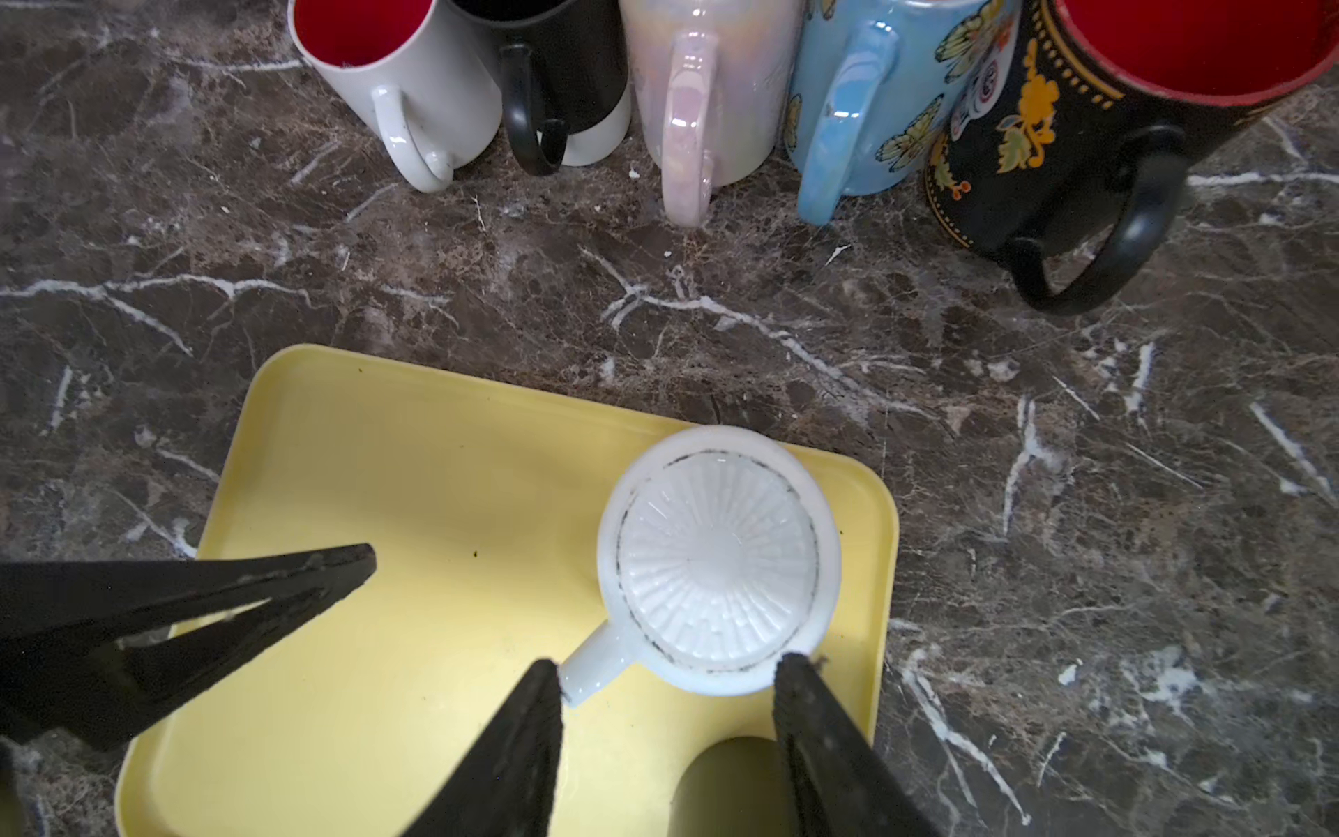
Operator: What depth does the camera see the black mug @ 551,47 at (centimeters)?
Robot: 21.7 cm
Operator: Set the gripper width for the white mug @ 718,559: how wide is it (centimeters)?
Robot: 8.8 cm
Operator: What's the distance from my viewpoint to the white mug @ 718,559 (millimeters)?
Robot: 170 mm
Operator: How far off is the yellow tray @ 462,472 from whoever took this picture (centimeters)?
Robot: 27.5 cm
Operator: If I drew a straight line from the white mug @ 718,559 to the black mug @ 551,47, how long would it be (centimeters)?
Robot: 22.6 cm
